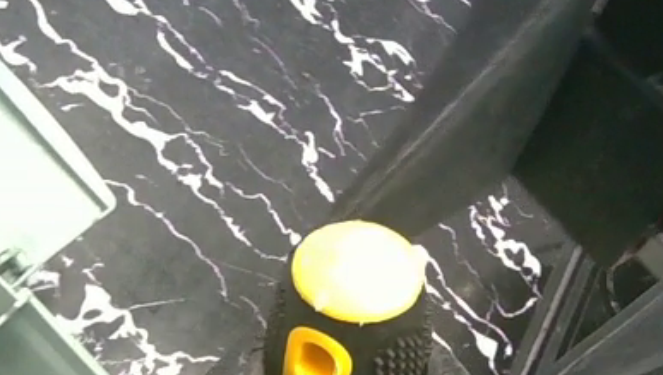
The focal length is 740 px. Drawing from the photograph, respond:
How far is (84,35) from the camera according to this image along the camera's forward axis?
412 millimetres

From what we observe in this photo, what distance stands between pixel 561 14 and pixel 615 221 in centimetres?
5.7

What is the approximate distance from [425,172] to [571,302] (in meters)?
0.418

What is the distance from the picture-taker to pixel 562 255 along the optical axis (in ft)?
1.831

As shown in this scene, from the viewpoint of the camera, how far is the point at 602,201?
7.21 inches

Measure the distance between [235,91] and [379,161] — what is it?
0.299 metres

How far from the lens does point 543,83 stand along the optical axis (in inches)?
6.86

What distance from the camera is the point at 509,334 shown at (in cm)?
50.5

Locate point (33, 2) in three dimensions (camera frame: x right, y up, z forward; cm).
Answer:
(-15.5, 9.5, 40.3)

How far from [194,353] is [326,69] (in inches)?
8.16

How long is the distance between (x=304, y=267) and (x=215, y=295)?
29.7cm

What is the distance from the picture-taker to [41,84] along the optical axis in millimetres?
390

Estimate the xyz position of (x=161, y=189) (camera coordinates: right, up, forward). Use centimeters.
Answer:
(-9.1, -0.2, 40.6)

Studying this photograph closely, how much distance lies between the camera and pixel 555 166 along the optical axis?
0.191 metres

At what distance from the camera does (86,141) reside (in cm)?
39.2

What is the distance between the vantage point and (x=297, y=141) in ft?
1.516

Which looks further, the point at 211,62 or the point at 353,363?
the point at 211,62

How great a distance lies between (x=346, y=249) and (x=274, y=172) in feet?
1.096

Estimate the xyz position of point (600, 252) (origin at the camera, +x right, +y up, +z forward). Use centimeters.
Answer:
(7.0, -1.7, 18.9)

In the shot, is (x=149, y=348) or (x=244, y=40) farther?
(x=244, y=40)

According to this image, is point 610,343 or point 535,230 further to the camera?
point 535,230

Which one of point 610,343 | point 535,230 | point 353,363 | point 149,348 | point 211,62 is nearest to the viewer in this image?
point 353,363

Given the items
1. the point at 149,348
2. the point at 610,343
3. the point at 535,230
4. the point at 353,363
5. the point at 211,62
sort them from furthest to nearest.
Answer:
the point at 535,230
the point at 211,62
the point at 149,348
the point at 610,343
the point at 353,363
